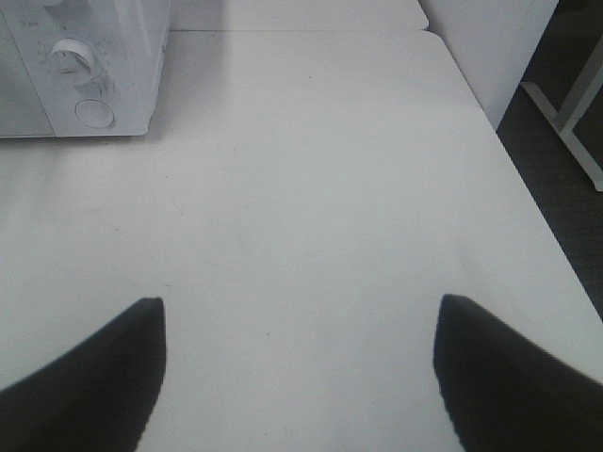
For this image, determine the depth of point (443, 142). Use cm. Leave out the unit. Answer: 54.6
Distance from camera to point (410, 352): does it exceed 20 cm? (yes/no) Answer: Yes.
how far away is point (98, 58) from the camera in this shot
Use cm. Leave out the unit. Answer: 43.0
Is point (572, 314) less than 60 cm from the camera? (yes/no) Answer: Yes.
